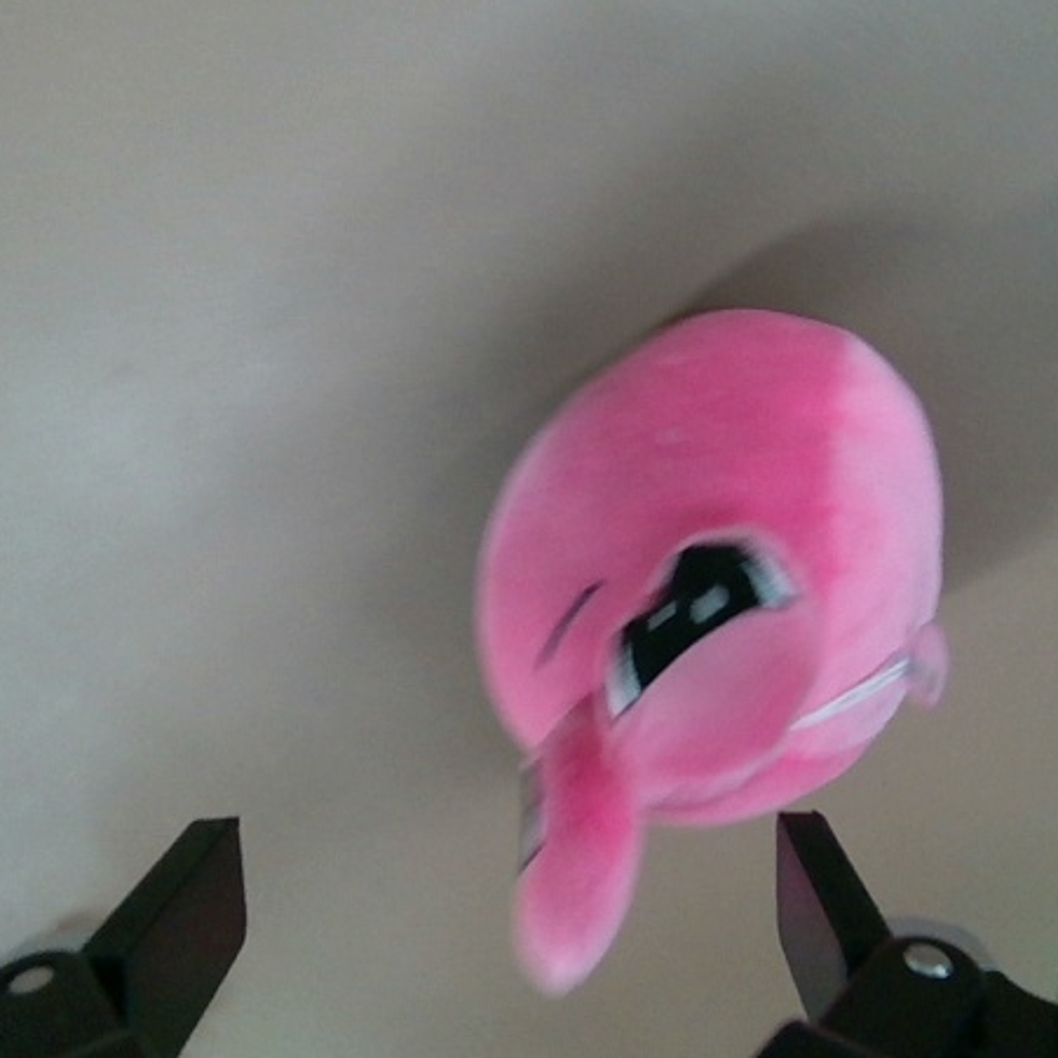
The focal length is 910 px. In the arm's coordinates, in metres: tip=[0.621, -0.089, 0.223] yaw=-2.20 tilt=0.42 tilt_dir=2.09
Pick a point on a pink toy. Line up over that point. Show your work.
Pink toy: at (709, 589)
Spot straight below the gripper: (604, 503)
Offset right in the image ≈ 0.032 m
Offset up in the image ≈ 0.005 m (as if seen from straight overhead; perspective puts the point's pixel below the landing spot)
Image right, in the arm's axes = (cos(yaw), sin(yaw)) = (cos(-2.20), sin(-2.20)) = (-0.589, -0.808)
Image up, in the arm's axes = (-sin(yaw), cos(yaw)) = (0.808, -0.589)
Move = offset right × image right + offset up × image up = 0.032 × (-0.589, -0.808) + 0.005 × (0.808, -0.589) = (-0.015, -0.029) m
Target = tip + move = (0.621, -0.089) + (-0.015, -0.029) = (0.606, -0.118) m
Length of the move = √((-0.015)² + (-0.029)²) = 0.033 m
Lined up already (within 0.02 m)? 0.033 ≥ 0.02, so no
